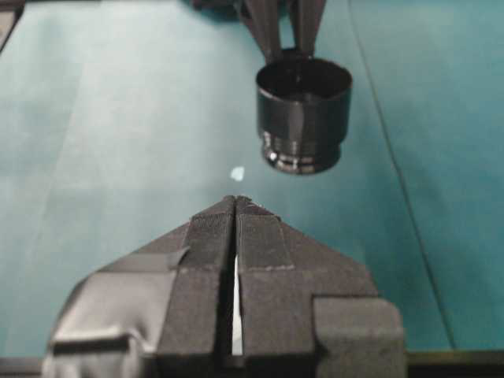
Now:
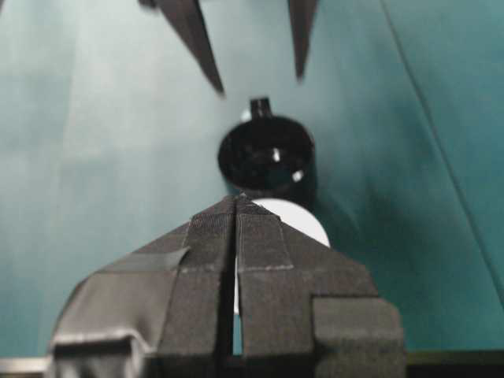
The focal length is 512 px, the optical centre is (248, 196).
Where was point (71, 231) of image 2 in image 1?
[49, 261]
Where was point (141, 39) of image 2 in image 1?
[143, 87]
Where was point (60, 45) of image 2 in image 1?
[63, 81]
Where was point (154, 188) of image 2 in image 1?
[138, 229]
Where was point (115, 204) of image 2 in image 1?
[97, 239]
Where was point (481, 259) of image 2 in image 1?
[444, 334]
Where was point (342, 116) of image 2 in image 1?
[326, 183]
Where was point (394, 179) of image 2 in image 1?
[369, 248]
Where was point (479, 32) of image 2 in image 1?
[457, 124]
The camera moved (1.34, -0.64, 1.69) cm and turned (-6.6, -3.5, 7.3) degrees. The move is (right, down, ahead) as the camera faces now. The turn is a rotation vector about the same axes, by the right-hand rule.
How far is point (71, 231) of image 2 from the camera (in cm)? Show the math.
Match in image 1: (49, 261)
Lens distortion: small
Without the rotation = (49, 261) rotated by (6.6, 3.5, -7.3) degrees = (92, 223)
Shift in x = 92 - 71 = 21 px
Pixels from centre = 92 - 248 = -156 px
Depth = (focal length · move right - pixels from centre · move ahead) / shift = (512 · 1.34 - (-156) · 1.69) / 21 = (686.08 - (-263.64)) / 21 = 949.72 / 21 = 45.2 cm
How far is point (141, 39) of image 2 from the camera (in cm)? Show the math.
Match in image 1: (143, 87)
Lens distortion: small
Without the rotation = (143, 87) rotated by (6.6, 3.5, -7.3) degrees = (156, 38)
Shift in x = 156 - 141 = 15 px
Pixels from centre = 156 - 248 = -92 px
Depth = (focal length · move right - pixels from centre · move ahead) / shift = (512 · 1.34 - (-92) · 1.69) / 15 = (686.08 - (-155.48)) / 15 = 841.56 / 15 = 56.1 cm
